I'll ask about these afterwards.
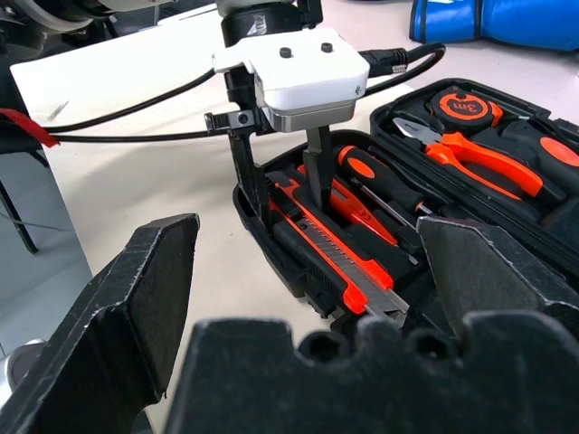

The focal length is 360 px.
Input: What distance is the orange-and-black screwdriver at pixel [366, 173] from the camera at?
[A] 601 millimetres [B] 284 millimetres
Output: B
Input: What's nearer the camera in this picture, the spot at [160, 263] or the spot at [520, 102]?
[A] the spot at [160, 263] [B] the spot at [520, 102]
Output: A
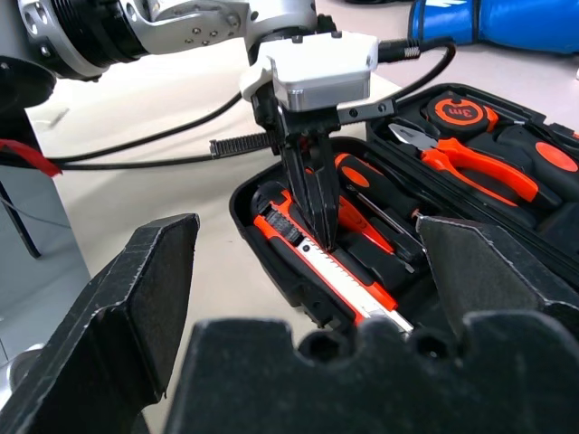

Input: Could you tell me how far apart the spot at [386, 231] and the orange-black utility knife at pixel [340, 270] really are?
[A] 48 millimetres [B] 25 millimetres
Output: A
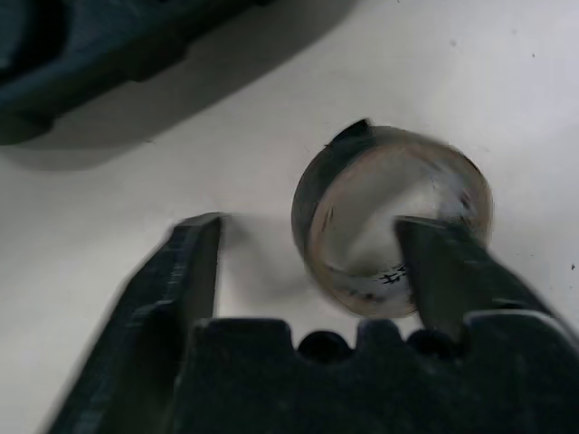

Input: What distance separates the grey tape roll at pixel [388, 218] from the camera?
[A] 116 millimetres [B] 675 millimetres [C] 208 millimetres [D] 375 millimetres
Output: A
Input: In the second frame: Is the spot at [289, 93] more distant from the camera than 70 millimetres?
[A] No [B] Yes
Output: B
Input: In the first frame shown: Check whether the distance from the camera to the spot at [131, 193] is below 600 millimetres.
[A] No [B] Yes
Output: B
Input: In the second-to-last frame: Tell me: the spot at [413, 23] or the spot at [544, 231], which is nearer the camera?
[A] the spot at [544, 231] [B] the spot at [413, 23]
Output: A
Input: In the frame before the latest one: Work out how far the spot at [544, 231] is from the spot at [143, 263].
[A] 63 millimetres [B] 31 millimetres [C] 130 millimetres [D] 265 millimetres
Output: D
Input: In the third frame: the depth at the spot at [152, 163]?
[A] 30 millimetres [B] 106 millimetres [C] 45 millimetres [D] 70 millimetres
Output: B
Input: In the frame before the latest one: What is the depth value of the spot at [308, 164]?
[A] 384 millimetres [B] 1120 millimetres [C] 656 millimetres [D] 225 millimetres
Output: D
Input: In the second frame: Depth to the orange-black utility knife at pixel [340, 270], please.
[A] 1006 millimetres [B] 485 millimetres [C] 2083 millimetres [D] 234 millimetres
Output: D
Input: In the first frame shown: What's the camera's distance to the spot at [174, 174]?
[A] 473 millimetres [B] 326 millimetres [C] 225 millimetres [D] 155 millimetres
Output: B
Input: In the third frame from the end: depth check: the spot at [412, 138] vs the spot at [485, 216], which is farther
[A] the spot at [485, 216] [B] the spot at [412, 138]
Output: B
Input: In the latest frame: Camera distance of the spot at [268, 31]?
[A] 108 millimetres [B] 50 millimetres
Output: A
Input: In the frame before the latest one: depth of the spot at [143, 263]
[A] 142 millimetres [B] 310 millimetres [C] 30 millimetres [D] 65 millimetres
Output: D
